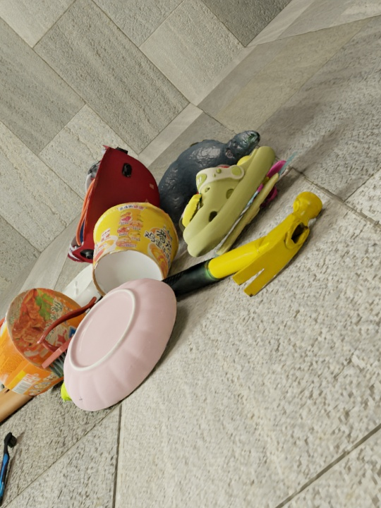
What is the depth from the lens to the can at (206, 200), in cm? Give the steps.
Edge pixels: (220, 165), (194, 234)
Actual size across the view ≈ 11.7 cm
Size in the image = sqrt((220 - 194)^2 + (234 - 165)^2) = 74 px
Focal length ≈ 650 px
Depth = focal length * actual size / size in the image = 650 * 11.7 / 74 = 102.8 cm
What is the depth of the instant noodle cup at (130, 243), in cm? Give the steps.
Edge pixels: (161, 209), (101, 295)
Actual size across the view ≈ 16.0 cm
Size in the image = sqrt((161 - 101)^2 + (295 - 209)^2) = 105 px
Depth = focal length * actual size / size in the image = 650 * 16.0 / 105 = 99.0 cm
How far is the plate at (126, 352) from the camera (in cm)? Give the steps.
Edge pixels: (161, 281), (75, 405)
Actual size across the view ≈ 19.2 cm
Size in the image = sqrt((161 - 75)^2 + (405 - 281)^2) = 151 px
Depth = focal length * actual size / size in the image = 650 * 19.2 / 151 = 82.6 cm
